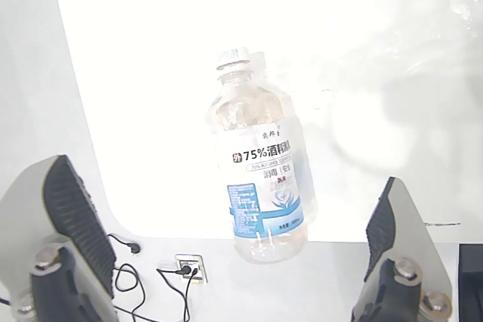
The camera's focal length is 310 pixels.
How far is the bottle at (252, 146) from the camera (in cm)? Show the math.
Real span ~ 17.6 cm
Opposite edges: (231, 49), (278, 261)
Span in the image = sqrt((278 - 231)**2 + (261 - 49)**2) = 217 px
Distance = focal length * real span / span in the image = 310 * 17.6 / 217 = 25.1 cm
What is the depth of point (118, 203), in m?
0.388
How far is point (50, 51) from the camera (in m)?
1.178
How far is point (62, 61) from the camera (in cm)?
116.9
